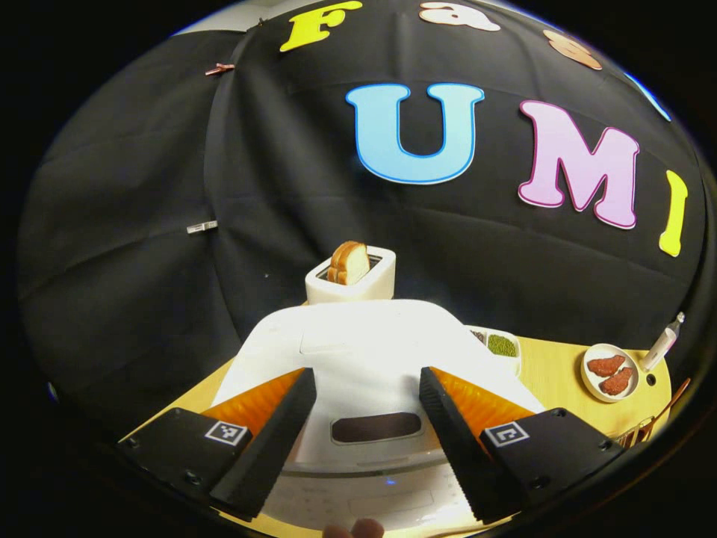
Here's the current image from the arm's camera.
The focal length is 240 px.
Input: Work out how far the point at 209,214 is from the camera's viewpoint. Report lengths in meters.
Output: 0.696 m
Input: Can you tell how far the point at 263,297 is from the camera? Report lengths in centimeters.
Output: 84.0 cm
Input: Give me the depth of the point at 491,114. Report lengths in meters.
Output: 0.358 m
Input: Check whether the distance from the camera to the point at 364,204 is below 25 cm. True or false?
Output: false
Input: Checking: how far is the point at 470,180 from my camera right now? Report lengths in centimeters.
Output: 44.8 cm
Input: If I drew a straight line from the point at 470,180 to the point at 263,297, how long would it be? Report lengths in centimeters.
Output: 79.5 cm
